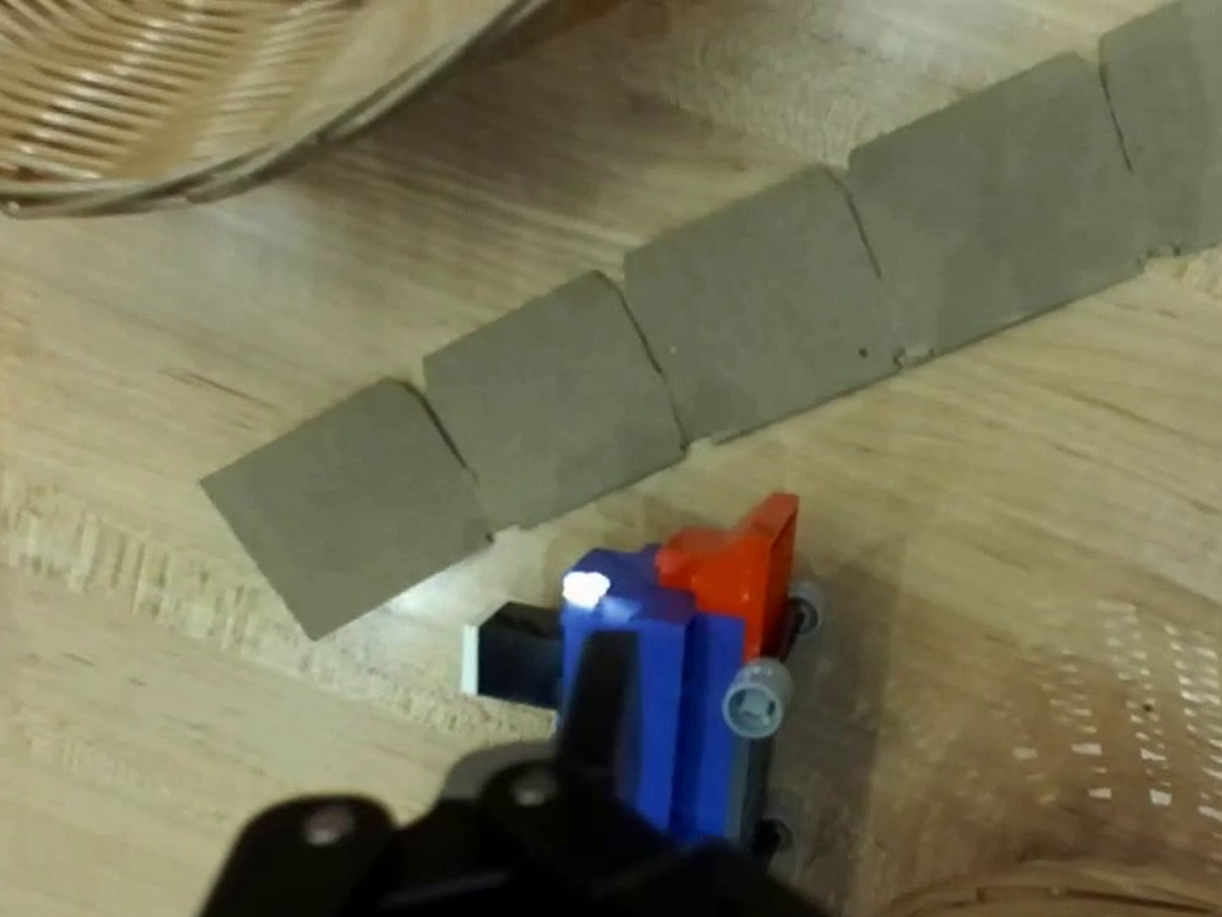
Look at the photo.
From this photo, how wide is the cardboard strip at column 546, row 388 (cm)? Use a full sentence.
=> The cardboard strip at column 546, row 388 measures 4.9 centimetres across.
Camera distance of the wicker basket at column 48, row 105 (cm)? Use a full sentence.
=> The depth of the wicker basket at column 48, row 105 is 20.8 centimetres.
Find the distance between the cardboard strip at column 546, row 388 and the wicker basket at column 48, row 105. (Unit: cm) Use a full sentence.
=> The distance from the cardboard strip at column 546, row 388 to the wicker basket at column 48, row 105 is 10.5 centimetres.
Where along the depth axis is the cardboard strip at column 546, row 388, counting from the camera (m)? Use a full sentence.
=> Seen from the camera, the cardboard strip at column 546, row 388 lies at a depth of 0.246 metres.
